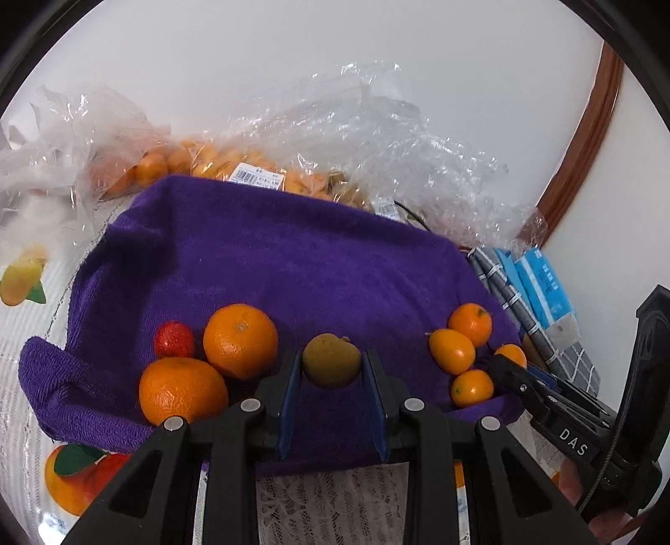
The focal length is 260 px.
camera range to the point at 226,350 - 11.3 centimeters
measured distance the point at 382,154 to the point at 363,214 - 12.8 centimeters
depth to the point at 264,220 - 22.3 centimeters
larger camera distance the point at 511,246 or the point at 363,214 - the point at 511,246
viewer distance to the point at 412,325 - 21.1 centimeters
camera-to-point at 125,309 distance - 11.5 centimeters
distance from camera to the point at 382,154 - 31.3 centimeters
